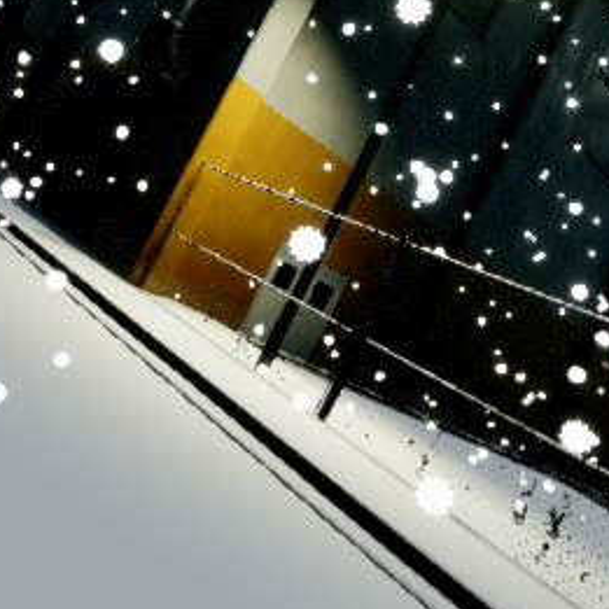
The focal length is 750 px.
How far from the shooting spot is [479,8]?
20.8 meters

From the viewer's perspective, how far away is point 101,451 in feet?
19.8

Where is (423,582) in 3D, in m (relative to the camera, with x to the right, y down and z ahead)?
(0.97, 2.32, 7.52)

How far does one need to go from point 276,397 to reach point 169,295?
6102mm

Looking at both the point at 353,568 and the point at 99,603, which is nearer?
the point at 99,603

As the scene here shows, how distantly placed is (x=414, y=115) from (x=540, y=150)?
6.42 meters

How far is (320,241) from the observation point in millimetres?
3599

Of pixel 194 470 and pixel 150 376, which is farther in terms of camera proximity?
pixel 150 376

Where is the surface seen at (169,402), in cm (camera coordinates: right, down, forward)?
(-159, 107, 890)

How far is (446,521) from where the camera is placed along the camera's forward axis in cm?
982

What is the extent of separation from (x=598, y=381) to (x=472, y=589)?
89.5ft

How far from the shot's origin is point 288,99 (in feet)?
56.5

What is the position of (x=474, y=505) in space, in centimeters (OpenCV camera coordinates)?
(237, 274, 1234)

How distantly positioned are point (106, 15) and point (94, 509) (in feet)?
64.7

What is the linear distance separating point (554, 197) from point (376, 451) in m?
17.0

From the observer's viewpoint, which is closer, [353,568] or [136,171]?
[353,568]

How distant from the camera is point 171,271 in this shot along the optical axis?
16.2m

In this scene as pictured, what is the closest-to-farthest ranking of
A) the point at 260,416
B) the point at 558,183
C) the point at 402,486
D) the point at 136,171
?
1. the point at 260,416
2. the point at 402,486
3. the point at 136,171
4. the point at 558,183

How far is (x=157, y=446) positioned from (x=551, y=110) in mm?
21254

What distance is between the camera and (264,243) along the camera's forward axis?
18373 millimetres

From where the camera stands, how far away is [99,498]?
17.1ft

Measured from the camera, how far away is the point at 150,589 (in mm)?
4497

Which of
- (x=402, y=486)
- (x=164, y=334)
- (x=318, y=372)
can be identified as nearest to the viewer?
(x=402, y=486)
